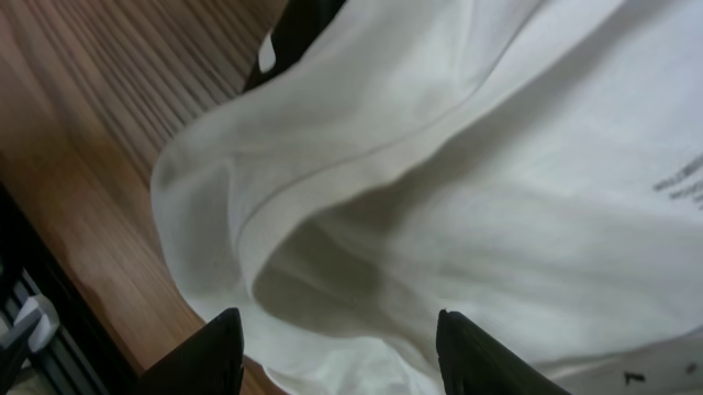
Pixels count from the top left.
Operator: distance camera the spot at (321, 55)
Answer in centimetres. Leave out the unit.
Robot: 9.4
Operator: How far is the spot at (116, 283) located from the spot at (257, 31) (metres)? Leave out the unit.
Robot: 0.187
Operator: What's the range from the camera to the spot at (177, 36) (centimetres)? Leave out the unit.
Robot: 18.5
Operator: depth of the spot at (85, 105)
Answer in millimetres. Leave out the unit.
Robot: 221
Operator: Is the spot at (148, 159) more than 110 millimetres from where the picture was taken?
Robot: yes
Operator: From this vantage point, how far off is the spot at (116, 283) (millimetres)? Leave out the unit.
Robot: 234
